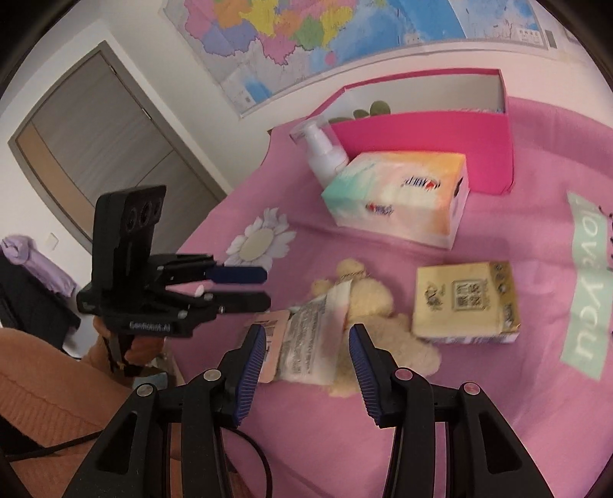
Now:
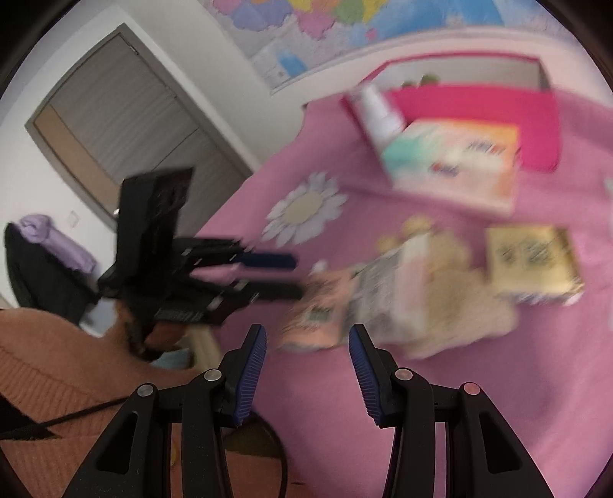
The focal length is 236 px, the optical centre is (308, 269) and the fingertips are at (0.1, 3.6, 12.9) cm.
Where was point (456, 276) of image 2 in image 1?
[378, 321]
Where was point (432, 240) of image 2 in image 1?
[356, 287]
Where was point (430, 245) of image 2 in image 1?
[352, 293]
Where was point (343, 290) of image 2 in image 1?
[279, 331]
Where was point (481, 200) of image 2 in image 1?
[419, 236]
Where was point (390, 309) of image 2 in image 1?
[312, 353]
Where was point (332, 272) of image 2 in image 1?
[273, 313]
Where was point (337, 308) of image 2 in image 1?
[272, 349]
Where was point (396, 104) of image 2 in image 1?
[338, 139]
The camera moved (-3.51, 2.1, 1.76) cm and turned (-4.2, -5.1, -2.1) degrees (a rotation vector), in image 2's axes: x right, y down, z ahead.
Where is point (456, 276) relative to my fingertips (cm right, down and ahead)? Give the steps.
Same point in image 1: (378, 321)
Lens distortion: too large to triangulate
Estimated depth ≈ 11.6 cm
Right of the camera ≈ 8.5 cm
Down from the camera ≈ 0.3 cm
From the fingertips = (right, down, depth) − fingertips = (8.5, 0.3, 11.6) − (0.1, 3.6, 12.9) = (8.4, -3.3, -1.3) cm
Between the fingers? no
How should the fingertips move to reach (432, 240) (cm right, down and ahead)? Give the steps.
Same point in image 1: (356, 287)
Lens distortion: too large to triangulate
Estimated depth ≈ 13.7 cm
Right of the camera ≈ 8.1 cm
Down from the camera ≈ -1.9 cm
From the fingertips = (right, down, depth) − fingertips = (8.1, -1.9, 13.7) − (0.1, 3.6, 12.9) = (8.0, -5.5, 0.8) cm
Between the fingers? no
